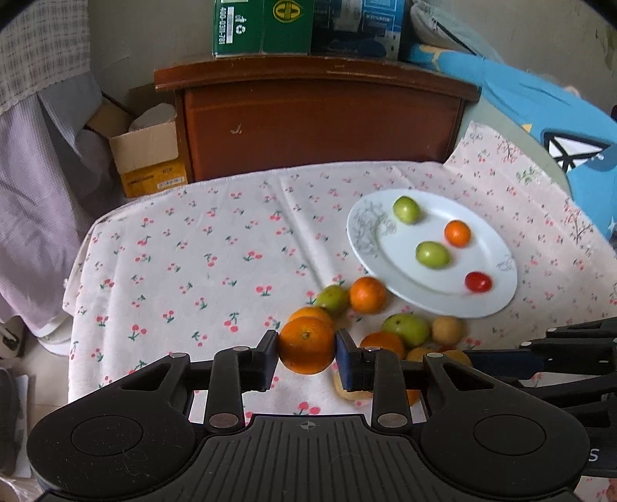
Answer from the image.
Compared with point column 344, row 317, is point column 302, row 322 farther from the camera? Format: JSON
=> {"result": false}
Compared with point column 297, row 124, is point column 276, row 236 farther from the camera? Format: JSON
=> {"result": false}
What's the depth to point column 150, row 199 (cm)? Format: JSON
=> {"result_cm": 33.4}
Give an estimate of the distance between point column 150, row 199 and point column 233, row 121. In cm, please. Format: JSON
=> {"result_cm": 15.0}
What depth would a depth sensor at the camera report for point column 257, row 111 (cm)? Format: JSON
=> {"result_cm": 32.5}
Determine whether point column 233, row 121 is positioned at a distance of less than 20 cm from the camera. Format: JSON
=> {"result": false}
